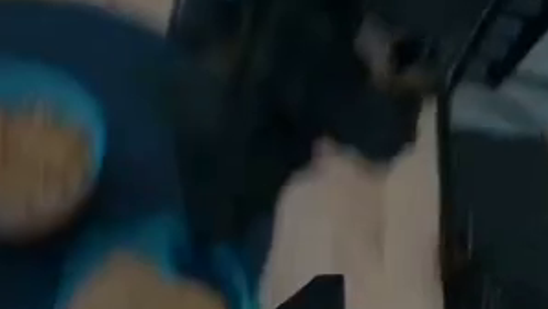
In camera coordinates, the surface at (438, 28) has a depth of 27 cm.
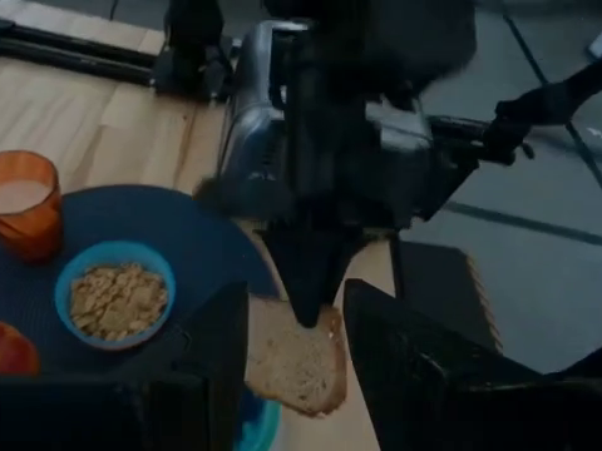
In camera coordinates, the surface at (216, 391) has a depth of 6 cm.
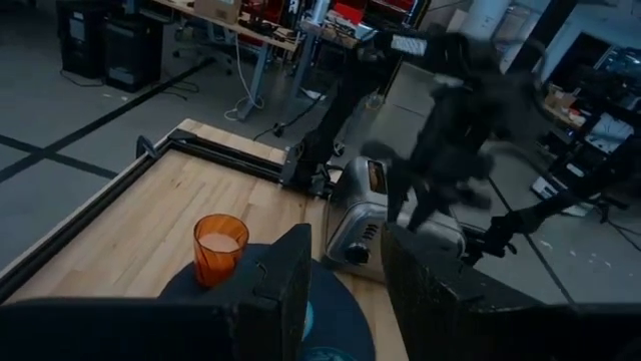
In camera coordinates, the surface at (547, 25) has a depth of 65 cm.
